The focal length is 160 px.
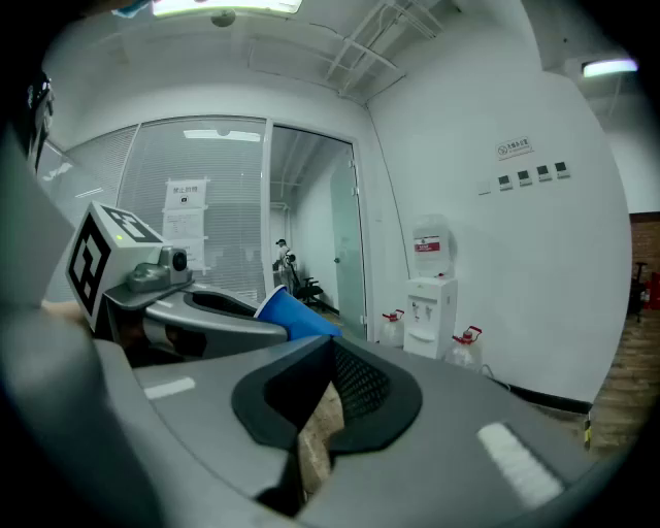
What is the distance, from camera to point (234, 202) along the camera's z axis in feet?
3.292

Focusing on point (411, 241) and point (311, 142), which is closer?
point (411, 241)

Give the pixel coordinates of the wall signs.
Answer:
(515,147)

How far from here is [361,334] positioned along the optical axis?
1616 millimetres

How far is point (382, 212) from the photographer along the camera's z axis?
1585 millimetres

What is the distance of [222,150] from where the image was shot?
0.937 meters

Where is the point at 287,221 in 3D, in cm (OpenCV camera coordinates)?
(-141.4, -124.4, 468.8)

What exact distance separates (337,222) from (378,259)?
922mm

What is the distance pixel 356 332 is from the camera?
1747 mm

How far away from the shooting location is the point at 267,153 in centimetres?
107.5

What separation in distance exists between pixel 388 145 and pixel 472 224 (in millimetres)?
1173

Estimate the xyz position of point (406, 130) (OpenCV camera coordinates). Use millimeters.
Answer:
(714, -1254, 1153)

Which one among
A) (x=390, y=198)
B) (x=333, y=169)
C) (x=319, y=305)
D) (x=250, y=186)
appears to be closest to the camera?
(x=250, y=186)

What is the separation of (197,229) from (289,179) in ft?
11.257

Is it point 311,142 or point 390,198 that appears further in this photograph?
point 311,142

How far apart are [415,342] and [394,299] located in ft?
1.753

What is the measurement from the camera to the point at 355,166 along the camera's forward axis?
59.34 inches

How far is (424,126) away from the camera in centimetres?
99.3
